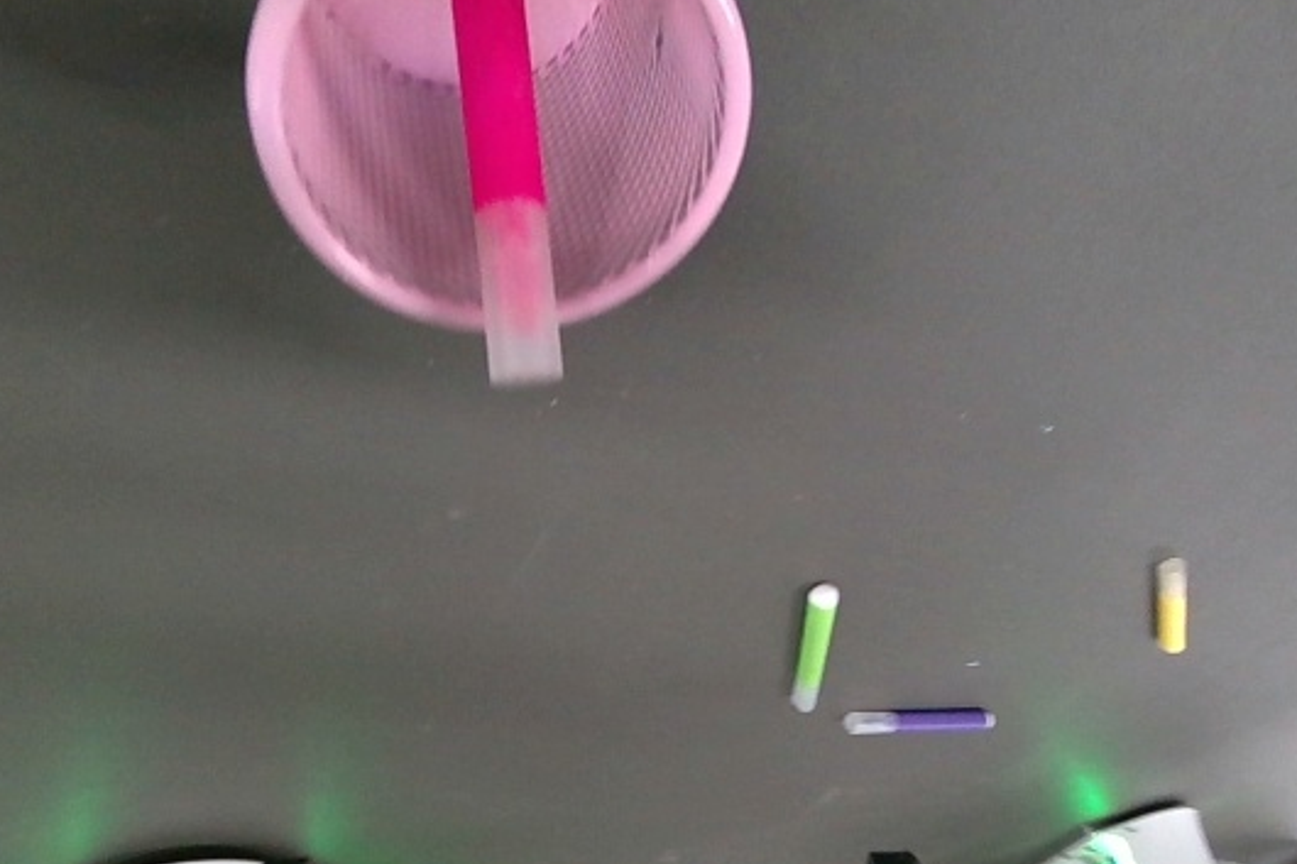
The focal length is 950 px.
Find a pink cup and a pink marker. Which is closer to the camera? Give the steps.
Pink cup: pixel (635, 40), depth ≈ 21.9 cm
Pink marker: pixel (505, 150), depth ≈ 18.7 cm
Depths: 18.7 < 21.9
Closer: pink marker
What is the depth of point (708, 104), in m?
0.184
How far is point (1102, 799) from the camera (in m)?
1.003
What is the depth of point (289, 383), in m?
0.323
